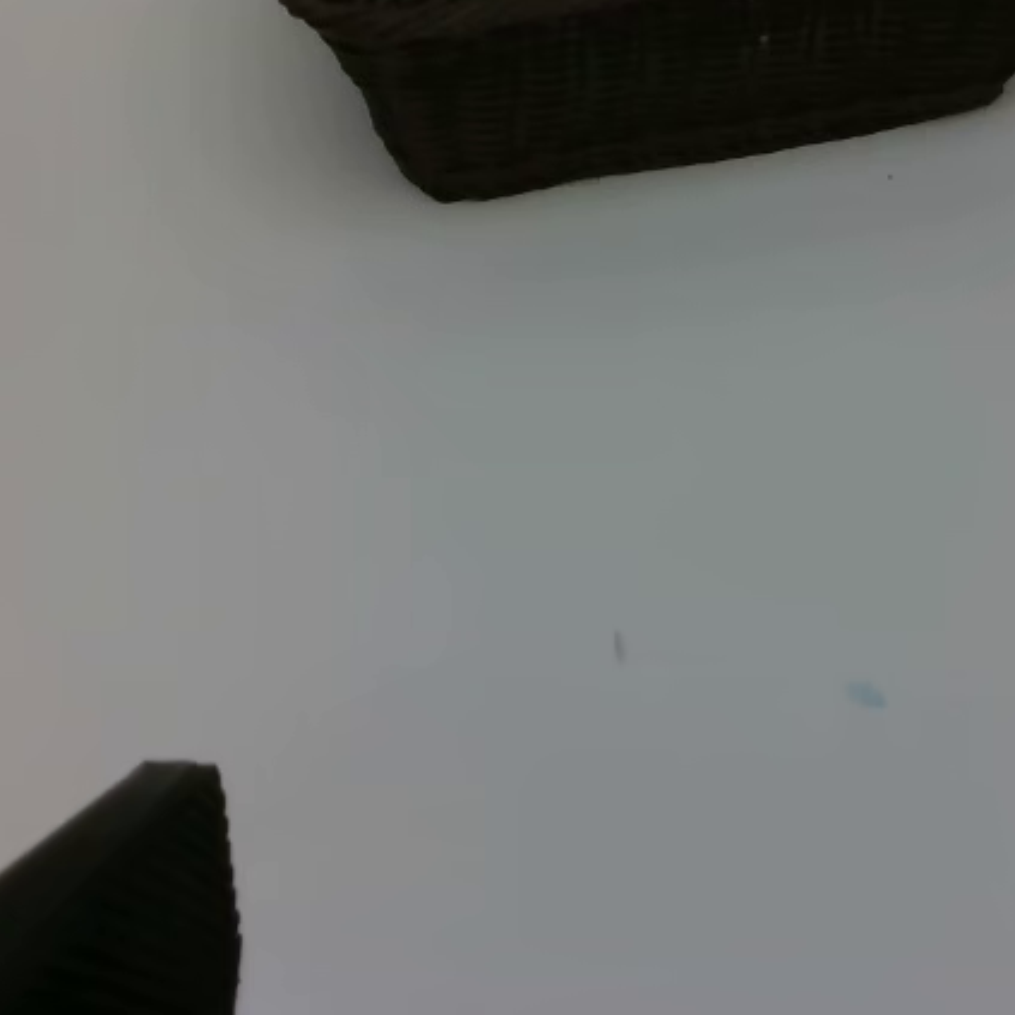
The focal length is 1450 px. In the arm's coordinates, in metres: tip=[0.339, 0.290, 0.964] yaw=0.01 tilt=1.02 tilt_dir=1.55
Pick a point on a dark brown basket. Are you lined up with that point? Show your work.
Dark brown basket: at (687, 65)
Where the gripper would land if lowered straight down: below the image
Error right in the image ≈ 0.022 m
Error up in the image ≈ 0.341 m
Image right, in the arm's axes = (cos(yaw), sin(yaw)) = (cos(0.01), sin(0.01)) = (1.000, 0.010)
Image up, in the arm's axes = (-sin(yaw), cos(yaw)) = (-0.010, 1.000)
Move = error right × image right + error up × image up = 0.022 × (1.000, 0.010) + 0.341 × (-0.010, 1.000) = (0.019, 0.341) m
Target = tip + move = (0.339, 0.290) + (0.019, 0.341) = (0.358, 0.631) m
Distance to move = √(0.019² + 0.341²) = 0.342 m
Lined up (within 0.02 m)? 0.342 ≥ 0.02, so no
